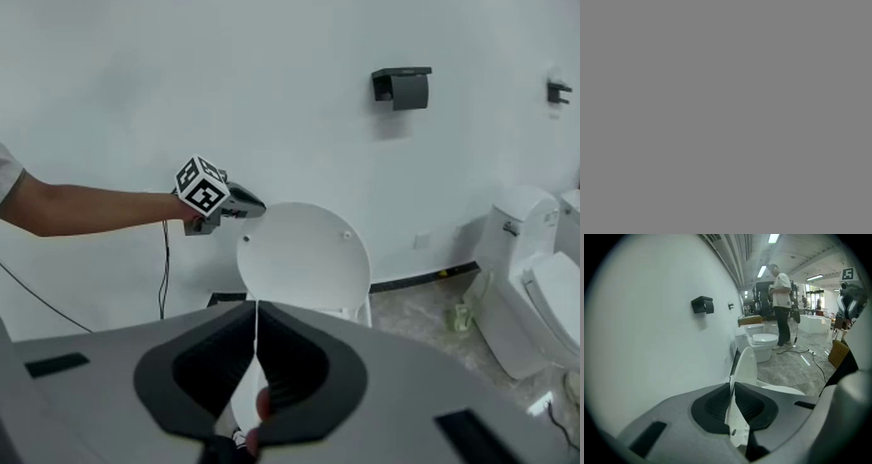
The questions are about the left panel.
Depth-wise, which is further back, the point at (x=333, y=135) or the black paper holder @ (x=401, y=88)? The point at (x=333, y=135)
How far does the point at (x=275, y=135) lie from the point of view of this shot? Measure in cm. 63.3 centimetres
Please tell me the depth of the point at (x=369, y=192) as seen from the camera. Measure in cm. 75.8 centimetres
